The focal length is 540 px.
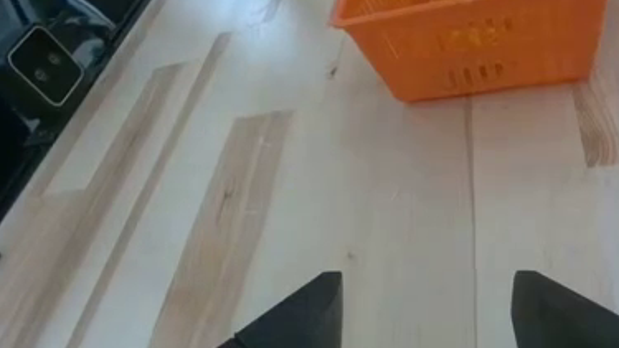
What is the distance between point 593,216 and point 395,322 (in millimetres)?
82

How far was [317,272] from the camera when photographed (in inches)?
8.51

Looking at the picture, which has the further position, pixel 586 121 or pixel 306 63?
pixel 306 63

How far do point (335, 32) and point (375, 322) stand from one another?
0.666ft

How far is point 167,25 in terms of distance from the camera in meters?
0.44

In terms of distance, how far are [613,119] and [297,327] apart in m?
0.19

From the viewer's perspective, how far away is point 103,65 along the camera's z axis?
1.419 feet

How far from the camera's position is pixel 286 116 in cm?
29.7

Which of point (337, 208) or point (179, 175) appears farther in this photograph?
point (179, 175)

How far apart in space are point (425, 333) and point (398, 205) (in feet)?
0.20

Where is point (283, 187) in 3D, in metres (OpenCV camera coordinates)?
(-0.012, 0.007, 0.259)

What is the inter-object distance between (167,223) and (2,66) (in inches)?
6.87

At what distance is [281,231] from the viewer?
0.24 metres

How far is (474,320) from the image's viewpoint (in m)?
0.17

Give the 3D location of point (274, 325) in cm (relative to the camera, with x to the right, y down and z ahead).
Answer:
(-0.5, 2.2, 7.8)

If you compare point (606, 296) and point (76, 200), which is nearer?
point (606, 296)

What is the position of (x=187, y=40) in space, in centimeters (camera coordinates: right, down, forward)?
(-8.7, -9.7, 40.8)

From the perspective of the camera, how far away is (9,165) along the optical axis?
39.1 cm

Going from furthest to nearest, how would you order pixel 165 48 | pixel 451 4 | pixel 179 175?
pixel 165 48 → pixel 179 175 → pixel 451 4

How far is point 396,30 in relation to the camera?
22.4 centimetres

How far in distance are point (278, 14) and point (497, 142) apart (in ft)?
0.70

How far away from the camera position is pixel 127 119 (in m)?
0.36

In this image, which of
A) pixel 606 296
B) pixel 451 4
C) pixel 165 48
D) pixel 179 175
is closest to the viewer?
pixel 606 296
